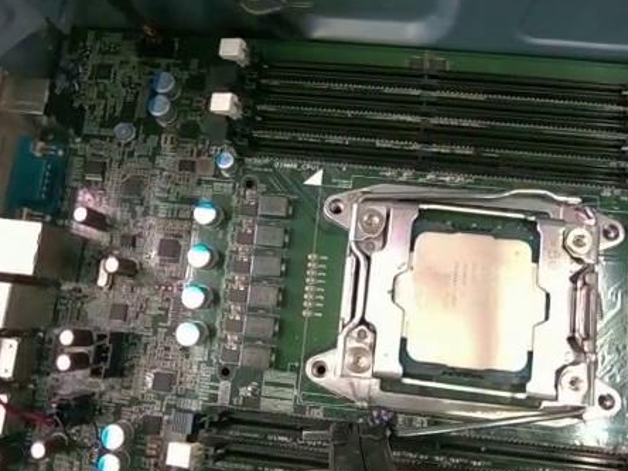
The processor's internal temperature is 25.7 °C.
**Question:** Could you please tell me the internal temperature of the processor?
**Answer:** 25.7 °C

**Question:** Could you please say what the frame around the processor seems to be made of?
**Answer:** Shiny metal

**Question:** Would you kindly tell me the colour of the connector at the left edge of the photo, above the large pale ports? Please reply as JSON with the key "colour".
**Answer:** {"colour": "teal"}

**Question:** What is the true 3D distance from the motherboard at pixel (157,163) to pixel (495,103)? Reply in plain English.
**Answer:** Between the motherboard at pixel (157,163) and pixel (495,103), the distance is 12.6cm.

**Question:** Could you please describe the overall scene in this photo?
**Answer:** The photo looks down on a computer circuit board with a processor held in a metal socket frame on the right. Long, dark memory slots run along the top and bottom, and many small components and connectors fill the left side. Part of a dark gripper can be seen at the bottom edge.

